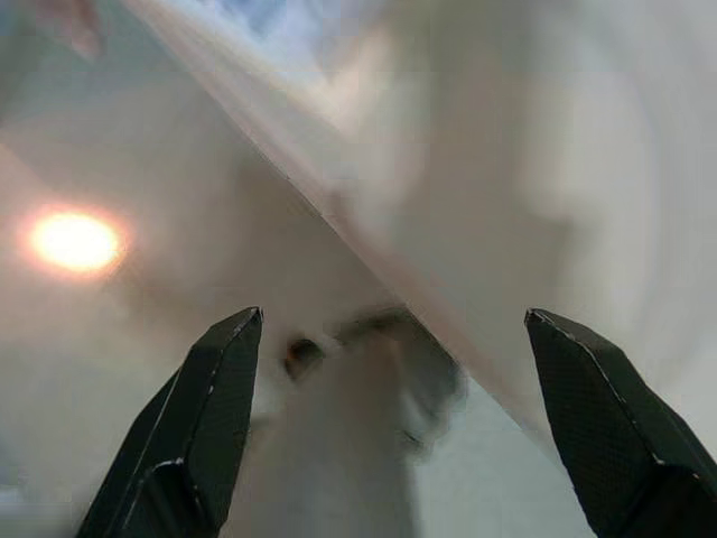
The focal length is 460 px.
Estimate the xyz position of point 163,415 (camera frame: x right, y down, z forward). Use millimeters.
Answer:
(-32, 25, 73)

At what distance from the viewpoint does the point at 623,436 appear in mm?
73

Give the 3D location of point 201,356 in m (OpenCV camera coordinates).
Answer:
(-0.030, 0.018, 0.084)

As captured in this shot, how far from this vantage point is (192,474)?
68mm

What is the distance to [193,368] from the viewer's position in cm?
8.2

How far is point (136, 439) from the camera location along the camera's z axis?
7.0 centimetres

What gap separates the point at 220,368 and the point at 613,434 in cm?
7.0

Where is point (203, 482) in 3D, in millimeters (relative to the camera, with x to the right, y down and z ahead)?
(-25, 36, 72)

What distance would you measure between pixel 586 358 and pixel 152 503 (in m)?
0.078

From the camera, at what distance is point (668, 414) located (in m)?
0.072

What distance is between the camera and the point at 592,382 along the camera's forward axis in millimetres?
82

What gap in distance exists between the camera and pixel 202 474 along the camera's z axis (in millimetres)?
71

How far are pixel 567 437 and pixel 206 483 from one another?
0.070 meters

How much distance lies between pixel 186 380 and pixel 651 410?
0.078 metres

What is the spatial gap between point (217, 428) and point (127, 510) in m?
0.020

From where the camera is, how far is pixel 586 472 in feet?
0.275

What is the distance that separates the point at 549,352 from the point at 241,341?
68mm

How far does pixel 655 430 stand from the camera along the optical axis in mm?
69
